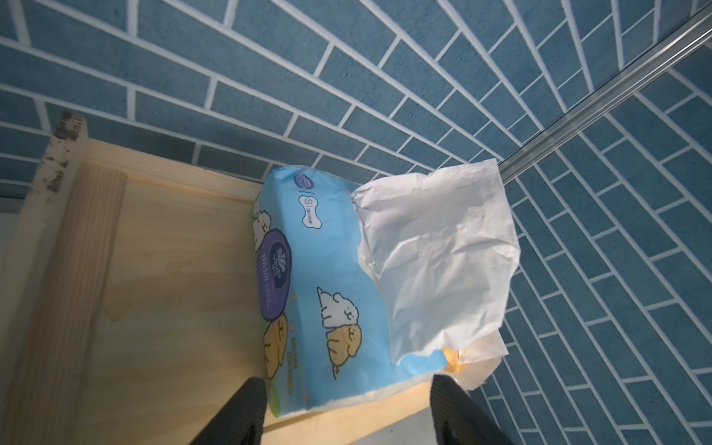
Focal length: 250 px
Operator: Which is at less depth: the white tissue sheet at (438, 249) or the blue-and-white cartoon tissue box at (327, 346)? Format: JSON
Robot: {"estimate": "blue-and-white cartoon tissue box"}
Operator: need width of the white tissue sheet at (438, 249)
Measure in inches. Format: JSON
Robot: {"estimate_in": 3.7}
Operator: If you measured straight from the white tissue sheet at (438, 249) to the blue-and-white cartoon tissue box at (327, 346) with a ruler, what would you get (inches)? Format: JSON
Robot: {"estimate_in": 3.3}
